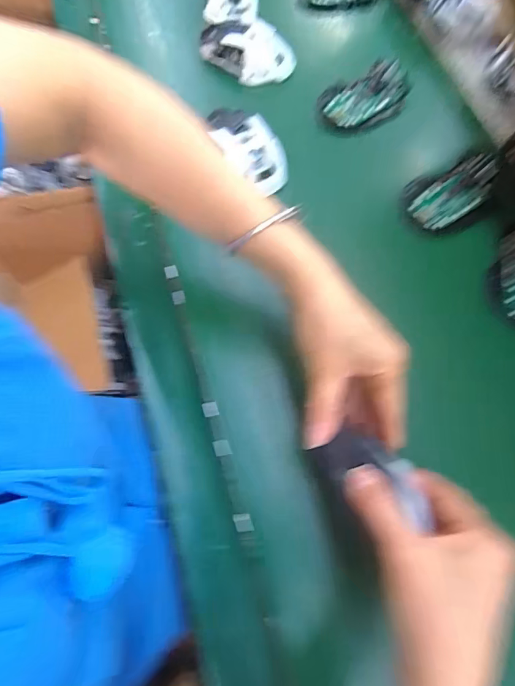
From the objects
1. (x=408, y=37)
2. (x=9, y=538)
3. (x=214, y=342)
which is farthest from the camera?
(x=408, y=37)

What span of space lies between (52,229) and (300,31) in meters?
0.592

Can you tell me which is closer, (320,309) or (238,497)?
(320,309)

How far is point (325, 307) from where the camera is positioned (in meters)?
0.281

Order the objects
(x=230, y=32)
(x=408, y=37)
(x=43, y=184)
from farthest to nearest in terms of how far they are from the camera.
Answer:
(x=43, y=184) > (x=408, y=37) > (x=230, y=32)

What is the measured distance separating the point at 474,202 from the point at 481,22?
0.838ft

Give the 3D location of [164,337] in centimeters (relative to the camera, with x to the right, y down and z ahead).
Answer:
(-8.6, -0.5, 38.4)

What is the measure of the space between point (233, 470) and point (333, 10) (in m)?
0.600

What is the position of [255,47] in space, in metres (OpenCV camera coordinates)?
(-0.002, -0.341, 0.480)

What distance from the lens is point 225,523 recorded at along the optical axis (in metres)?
0.324

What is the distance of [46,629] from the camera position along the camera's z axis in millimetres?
220

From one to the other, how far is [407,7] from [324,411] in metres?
0.601

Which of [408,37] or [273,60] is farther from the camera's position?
[408,37]

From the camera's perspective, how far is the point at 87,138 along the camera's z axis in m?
0.270

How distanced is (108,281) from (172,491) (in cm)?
78.2

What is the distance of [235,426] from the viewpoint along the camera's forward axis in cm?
35.4

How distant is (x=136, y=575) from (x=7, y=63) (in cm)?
35.5

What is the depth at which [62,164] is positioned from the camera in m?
0.870

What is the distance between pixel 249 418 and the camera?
35.7 cm

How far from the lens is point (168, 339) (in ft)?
1.262

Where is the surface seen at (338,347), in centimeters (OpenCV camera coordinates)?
(5.4, 0.3, 27.9)

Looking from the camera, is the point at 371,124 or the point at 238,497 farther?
the point at 371,124

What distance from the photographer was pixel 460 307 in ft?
1.894
